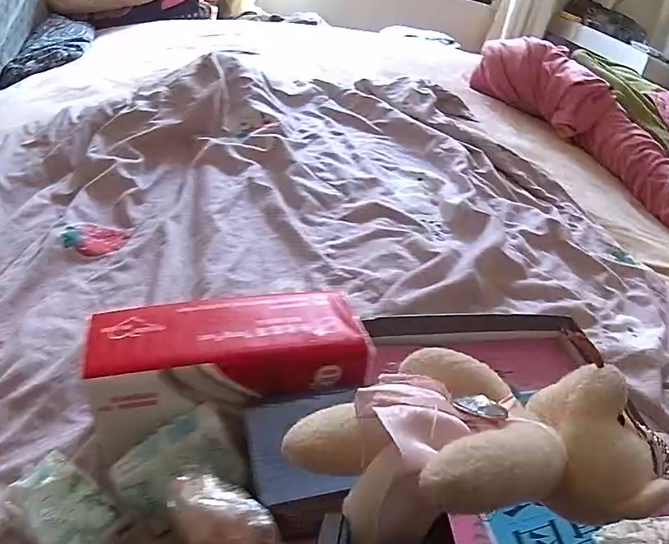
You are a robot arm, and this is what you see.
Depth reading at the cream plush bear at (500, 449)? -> approx. 3.9 inches
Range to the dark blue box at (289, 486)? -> approx. 9.6 inches
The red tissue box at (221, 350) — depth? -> approx. 11.3 inches
